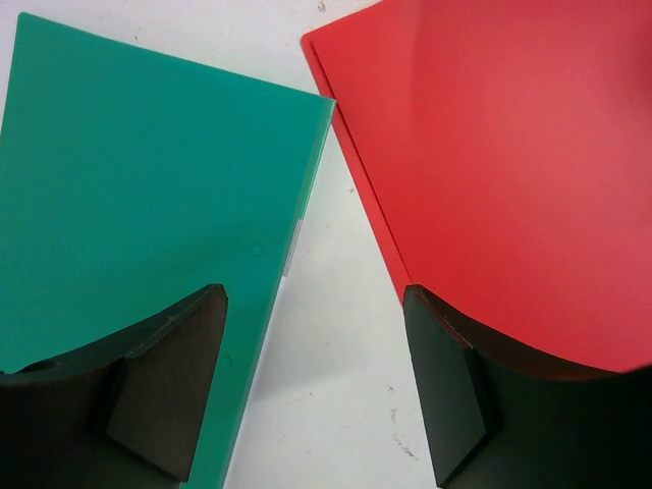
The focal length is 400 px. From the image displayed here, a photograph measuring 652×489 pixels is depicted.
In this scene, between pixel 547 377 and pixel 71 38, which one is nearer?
pixel 547 377

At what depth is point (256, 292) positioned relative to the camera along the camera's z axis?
28.4 cm

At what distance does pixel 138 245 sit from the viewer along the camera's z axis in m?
0.290

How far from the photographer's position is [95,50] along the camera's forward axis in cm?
28.0

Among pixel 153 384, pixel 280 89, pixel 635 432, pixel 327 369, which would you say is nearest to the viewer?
pixel 635 432

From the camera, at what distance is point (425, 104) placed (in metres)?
0.276

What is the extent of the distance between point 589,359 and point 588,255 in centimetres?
7.6

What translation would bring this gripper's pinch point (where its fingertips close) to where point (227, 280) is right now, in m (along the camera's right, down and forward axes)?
(-0.067, 0.006, 0.136)

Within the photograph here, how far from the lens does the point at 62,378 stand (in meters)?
0.063

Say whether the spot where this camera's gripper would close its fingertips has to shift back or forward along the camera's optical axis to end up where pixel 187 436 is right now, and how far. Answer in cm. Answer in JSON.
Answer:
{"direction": "back", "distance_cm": 3.8}

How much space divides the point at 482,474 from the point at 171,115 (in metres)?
0.282

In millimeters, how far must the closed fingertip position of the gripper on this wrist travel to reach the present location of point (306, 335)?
163

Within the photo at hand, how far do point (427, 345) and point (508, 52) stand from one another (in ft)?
0.789

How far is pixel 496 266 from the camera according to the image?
283mm

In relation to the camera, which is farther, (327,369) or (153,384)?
(327,369)

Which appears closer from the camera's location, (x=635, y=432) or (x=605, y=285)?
(x=635, y=432)

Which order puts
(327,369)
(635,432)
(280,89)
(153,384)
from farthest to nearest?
(327,369), (280,89), (153,384), (635,432)

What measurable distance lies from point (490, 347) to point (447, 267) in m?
0.208

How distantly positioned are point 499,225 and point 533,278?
0.045 meters

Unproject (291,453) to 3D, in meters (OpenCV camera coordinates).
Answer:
(-0.029, 0.163, 0.316)

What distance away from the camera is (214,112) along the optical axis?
10.87 inches

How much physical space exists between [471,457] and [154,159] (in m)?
0.276

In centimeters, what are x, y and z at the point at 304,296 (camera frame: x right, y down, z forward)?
(-1.9, 3.5, 30.1)

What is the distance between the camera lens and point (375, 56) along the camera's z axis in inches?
10.85

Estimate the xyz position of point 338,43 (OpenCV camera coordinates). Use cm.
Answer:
(0.7, -14.5, 27.7)

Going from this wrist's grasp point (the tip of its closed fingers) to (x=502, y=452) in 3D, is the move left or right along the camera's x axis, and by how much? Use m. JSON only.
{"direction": "right", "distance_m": 0.036}

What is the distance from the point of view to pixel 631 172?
0.265m
